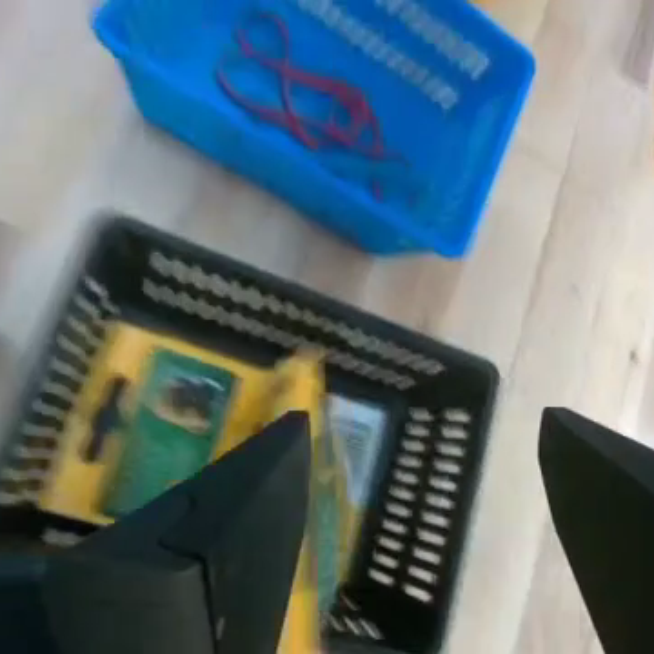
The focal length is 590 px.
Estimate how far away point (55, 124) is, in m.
0.23
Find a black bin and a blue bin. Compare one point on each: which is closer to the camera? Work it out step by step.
Black bin: pixel (155, 282), depth: about 20.6 cm
Blue bin: pixel (438, 69), depth: about 28.4 cm
Depths: 20.6 < 28.4
Closer to the camera: black bin
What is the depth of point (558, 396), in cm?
31.2
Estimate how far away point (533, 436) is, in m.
0.30
